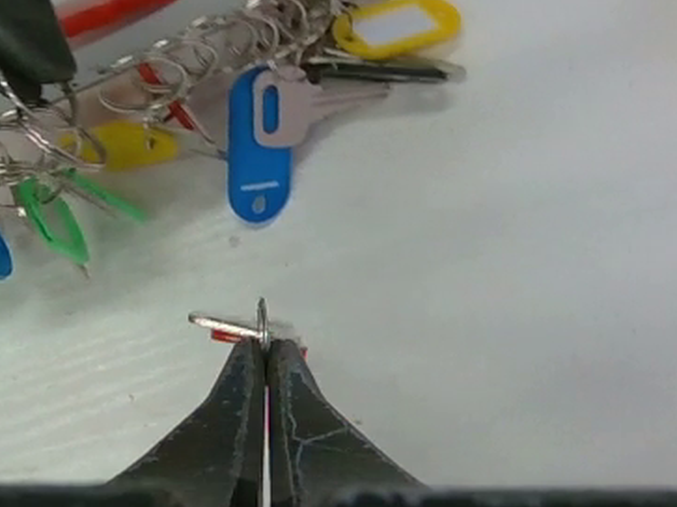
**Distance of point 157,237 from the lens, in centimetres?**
23.1 centimetres

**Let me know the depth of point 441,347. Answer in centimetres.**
23.5 centimetres

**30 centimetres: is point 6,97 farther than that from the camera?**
nope

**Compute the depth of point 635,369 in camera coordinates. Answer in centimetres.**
24.0 centimetres

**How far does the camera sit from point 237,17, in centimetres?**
20.0 centimetres

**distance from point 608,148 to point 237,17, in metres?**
0.132 metres

